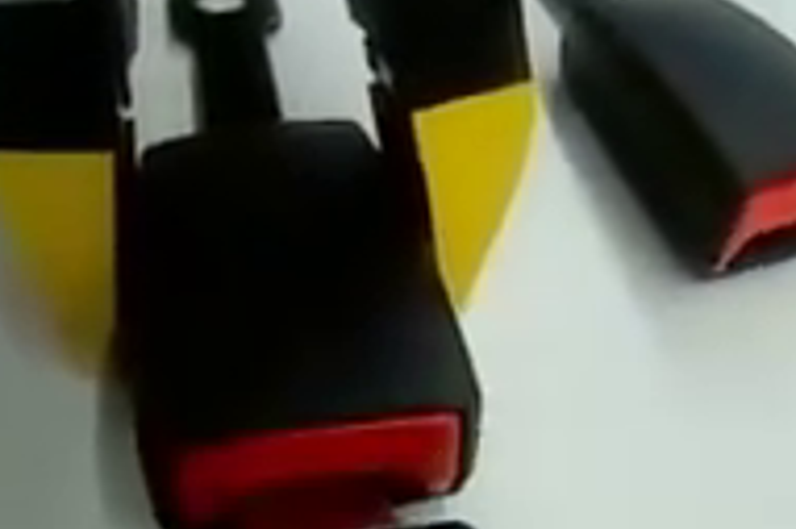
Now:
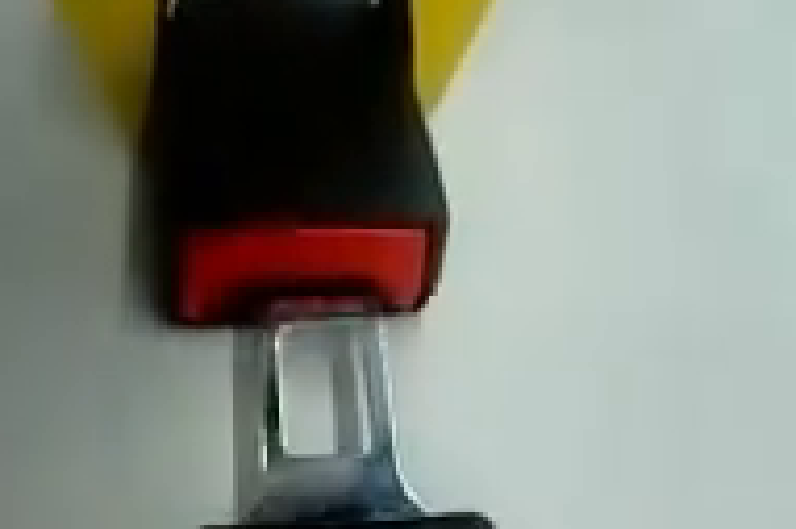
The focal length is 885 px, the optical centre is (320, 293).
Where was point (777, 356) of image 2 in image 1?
out of view
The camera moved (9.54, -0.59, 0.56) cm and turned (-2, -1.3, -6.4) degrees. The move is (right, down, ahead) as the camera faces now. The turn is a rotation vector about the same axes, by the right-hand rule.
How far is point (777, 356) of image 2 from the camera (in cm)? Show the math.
Same point in image 1: out of view, so can't triangulate
Depth by eye ≈ 16.9 cm
